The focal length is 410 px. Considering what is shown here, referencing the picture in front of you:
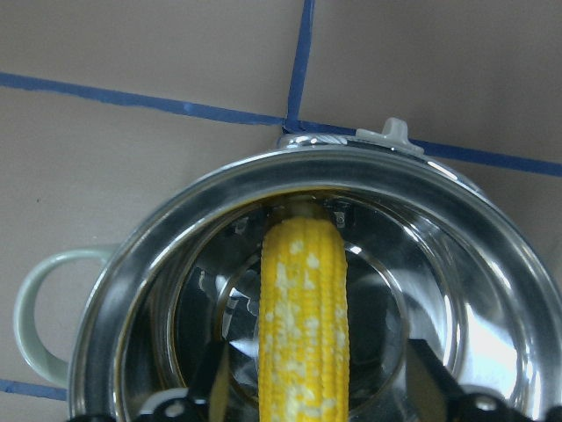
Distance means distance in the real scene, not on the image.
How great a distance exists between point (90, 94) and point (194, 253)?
15.7cm

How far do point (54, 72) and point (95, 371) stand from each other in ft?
0.739

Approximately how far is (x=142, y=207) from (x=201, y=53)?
0.402 feet

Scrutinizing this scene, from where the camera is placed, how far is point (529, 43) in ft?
0.981

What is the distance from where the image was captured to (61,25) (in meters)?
0.297

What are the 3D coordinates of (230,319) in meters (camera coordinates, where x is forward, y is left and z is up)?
(0.273, 0.035, -0.072)

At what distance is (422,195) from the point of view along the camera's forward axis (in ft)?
0.596

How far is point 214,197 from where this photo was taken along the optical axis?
0.579 feet

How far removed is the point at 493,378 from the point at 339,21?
25.5cm

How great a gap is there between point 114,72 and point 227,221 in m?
0.164

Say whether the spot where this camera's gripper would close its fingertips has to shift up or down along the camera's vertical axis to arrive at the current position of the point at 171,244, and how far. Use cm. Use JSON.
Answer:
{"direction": "up", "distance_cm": 4.3}

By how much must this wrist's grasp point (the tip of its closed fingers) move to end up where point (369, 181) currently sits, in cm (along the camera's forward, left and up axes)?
(2.1, -2.6, 7.1)

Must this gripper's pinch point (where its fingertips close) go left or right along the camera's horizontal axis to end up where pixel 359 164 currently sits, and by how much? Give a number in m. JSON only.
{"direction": "right", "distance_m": 0.021}

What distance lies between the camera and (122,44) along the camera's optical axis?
29.8cm

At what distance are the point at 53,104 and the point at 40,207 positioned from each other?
79 mm

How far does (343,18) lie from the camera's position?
0.974 feet

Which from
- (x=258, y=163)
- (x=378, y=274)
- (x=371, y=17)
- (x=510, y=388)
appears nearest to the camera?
(x=258, y=163)

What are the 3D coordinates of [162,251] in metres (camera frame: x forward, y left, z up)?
(0.181, 0.053, -0.017)

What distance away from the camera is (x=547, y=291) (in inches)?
7.26

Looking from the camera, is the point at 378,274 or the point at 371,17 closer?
the point at 378,274

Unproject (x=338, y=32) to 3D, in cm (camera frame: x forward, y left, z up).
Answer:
(29.8, -4.0, 13.1)

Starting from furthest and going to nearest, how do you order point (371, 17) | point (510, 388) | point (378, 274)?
point (371, 17) → point (378, 274) → point (510, 388)

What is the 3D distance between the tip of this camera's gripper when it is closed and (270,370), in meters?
0.069

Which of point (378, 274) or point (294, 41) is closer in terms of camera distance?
point (378, 274)

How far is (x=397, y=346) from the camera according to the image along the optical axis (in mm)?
279

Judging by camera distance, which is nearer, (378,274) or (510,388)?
(510,388)

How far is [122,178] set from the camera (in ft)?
1.009
